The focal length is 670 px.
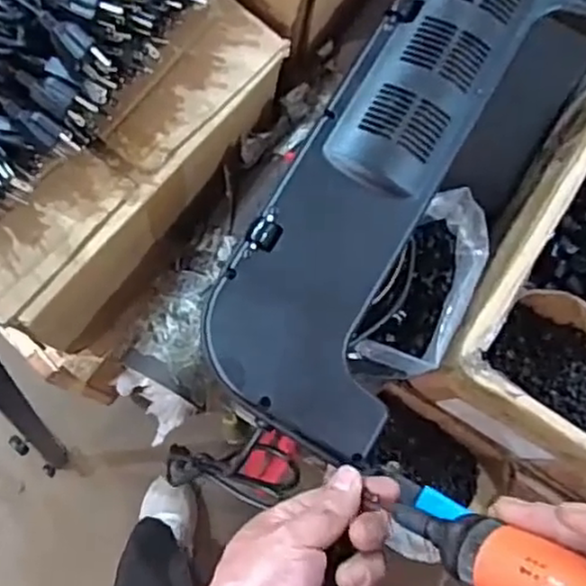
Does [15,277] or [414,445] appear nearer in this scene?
[15,277]

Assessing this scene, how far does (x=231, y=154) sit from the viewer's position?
64.7 centimetres

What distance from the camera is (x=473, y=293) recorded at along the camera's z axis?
66.4 cm

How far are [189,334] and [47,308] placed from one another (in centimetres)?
12.7

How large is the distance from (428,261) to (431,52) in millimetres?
191

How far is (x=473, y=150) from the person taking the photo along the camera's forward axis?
1.019 m

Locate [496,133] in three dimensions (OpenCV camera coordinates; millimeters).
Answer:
(258, -214, 1002)

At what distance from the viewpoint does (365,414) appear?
0.549m

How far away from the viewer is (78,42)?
0.489 m

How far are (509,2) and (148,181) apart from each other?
0.341m

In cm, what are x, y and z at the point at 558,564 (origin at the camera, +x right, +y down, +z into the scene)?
(11.6, 12.6, 34.4)

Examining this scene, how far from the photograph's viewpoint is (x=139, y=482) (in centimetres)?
137.3

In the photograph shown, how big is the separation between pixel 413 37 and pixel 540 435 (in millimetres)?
357

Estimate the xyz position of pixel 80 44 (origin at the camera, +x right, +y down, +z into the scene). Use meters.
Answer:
(-0.162, -0.187, 0.488)

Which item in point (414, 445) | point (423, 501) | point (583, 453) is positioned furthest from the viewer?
point (414, 445)

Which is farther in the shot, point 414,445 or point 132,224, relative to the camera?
point 414,445

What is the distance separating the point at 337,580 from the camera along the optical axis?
0.429 metres

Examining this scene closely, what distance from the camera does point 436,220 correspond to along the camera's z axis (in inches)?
26.95

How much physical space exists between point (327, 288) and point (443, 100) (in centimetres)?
18.5

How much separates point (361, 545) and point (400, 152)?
0.317 metres

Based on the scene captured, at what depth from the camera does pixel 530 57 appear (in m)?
0.971

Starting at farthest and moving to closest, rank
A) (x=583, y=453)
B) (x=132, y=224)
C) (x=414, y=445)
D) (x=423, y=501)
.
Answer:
(x=414, y=445), (x=583, y=453), (x=132, y=224), (x=423, y=501)

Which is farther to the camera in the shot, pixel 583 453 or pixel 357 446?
pixel 583 453
